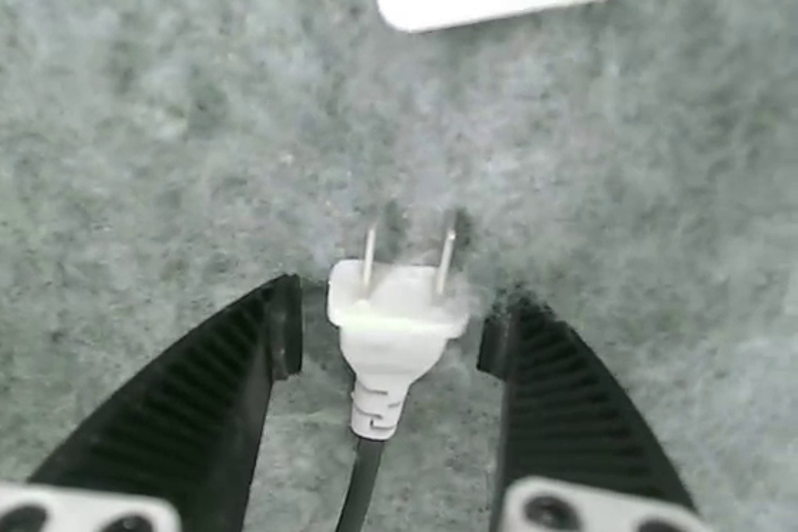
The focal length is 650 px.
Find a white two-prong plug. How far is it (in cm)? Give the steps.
Position in the image: (396, 305)
Edges: (341, 342), (467, 315)
Apparent span = √((467 − 341)² + (342 − 315)²) = 129 px
Physical span ≈ 2.5 cm
Distance from the camera = focal length × physical span / apparent span = 650 × 2.5 / 129 = 12.6 cm
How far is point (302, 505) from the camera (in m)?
0.167
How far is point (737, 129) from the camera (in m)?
0.124
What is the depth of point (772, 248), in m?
0.132
